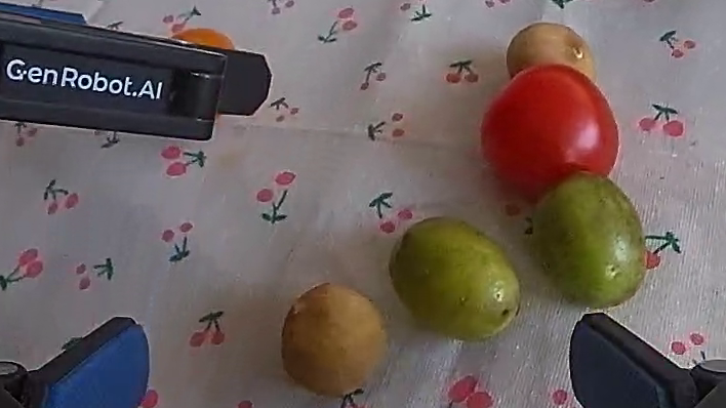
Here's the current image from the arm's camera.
**If the photo were cut vertically halfway between the brown fruit located at x=333, y=339 and the red tomato located at x=549, y=129, would the red tomato located at x=549, y=129 be on the left or right piece?
A: right
B: left**
A

**Poking the brown fruit located at x=333, y=339 so it drifts away from the red tomato located at x=549, y=129: right or left side, as the camera sees it?
A: right
B: left**
A

